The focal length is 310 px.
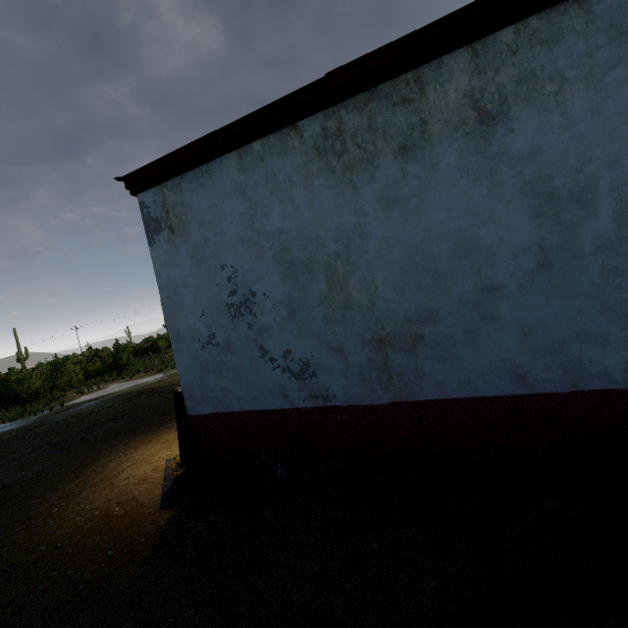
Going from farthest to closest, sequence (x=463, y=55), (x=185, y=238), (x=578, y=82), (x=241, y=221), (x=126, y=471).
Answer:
(x=126, y=471)
(x=185, y=238)
(x=241, y=221)
(x=463, y=55)
(x=578, y=82)

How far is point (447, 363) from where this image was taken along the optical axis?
3135 millimetres

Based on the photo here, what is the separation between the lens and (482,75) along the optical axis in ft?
8.98

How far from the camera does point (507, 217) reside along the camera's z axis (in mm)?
2799

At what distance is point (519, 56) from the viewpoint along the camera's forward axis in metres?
2.63

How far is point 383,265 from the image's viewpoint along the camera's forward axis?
3248 millimetres

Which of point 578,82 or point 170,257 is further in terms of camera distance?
point 170,257

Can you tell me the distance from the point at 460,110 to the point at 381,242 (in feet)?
4.37

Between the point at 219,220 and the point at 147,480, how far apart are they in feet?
12.9

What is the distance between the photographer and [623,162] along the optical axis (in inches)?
97.3

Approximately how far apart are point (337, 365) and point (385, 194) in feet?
6.19

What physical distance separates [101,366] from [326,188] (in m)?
29.4

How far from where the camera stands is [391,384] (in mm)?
3371

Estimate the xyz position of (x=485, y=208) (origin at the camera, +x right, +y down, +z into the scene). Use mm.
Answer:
(1556, -959, 2854)

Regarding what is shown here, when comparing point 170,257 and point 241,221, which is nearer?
point 241,221

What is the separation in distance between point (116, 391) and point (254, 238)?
17.2 meters

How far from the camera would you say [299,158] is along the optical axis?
3.44 metres

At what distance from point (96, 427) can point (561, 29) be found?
484 inches

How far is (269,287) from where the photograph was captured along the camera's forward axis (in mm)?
3770

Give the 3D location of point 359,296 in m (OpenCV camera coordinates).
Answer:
(0.49, -0.18, 3.38)

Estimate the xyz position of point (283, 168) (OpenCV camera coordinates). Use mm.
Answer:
(-346, -1633, 3520)

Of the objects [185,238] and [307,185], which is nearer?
[307,185]

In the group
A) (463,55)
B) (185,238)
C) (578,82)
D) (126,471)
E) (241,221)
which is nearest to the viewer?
(578,82)
